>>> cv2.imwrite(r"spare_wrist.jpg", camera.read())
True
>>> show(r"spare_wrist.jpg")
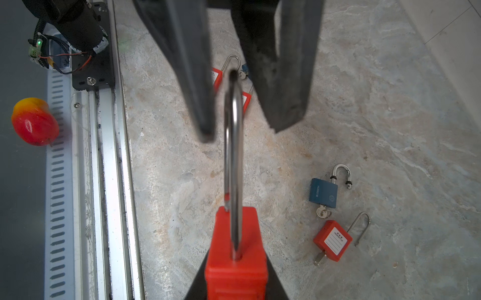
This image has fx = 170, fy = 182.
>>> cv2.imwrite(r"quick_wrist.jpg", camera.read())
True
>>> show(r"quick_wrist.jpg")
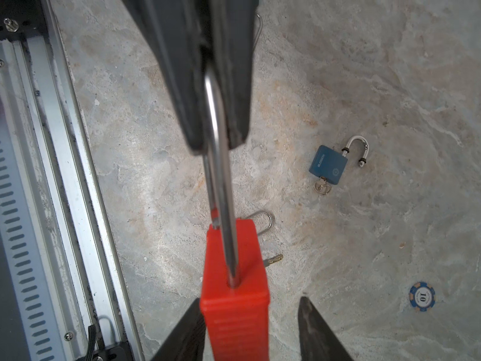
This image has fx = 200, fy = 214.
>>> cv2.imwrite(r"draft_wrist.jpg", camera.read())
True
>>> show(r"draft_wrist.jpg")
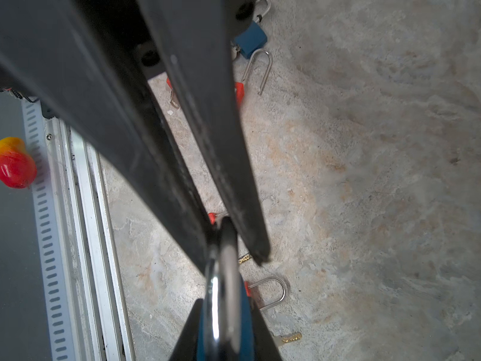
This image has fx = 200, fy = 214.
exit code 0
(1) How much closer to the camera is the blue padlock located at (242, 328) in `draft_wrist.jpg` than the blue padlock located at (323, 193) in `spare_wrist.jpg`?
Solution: 23.1 centimeters
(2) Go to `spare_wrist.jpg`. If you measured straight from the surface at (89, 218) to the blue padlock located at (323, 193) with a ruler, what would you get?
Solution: Around 38.8 centimeters
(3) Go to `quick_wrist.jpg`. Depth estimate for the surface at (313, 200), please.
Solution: Around 30.0 centimeters
